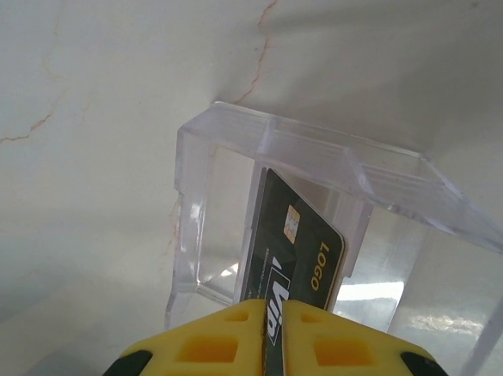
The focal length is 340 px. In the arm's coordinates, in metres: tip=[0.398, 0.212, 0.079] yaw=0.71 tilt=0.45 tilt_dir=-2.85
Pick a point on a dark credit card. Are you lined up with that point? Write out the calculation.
Dark credit card: at (297, 245)
Where the gripper would land: (293, 288)
Gap right in the picture ≈ 0.000 m
Gap up in the picture ≈ 0.014 m
Picture right, in the arm's axes = (cos(yaw), sin(yaw)) = (cos(0.71), sin(0.71)) = (0.758, 0.652)
Picture up, in the arm's axes = (-sin(yaw), cos(yaw)) = (-0.652, 0.758)
Move = gap right * picture right + gap up * picture up = 0.000 * (0.758, 0.652) + 0.014 * (-0.652, 0.758) = (-0.009, 0.011) m
Target = tip + move = (0.398, 0.212) + (-0.009, 0.011) = (0.389, 0.223) m
Distance to move = sqrt((-0.009)^2 + 0.011^2) = 0.014 m
Lined up (within 0.02 m)? 0.014 < 0.02, so yes
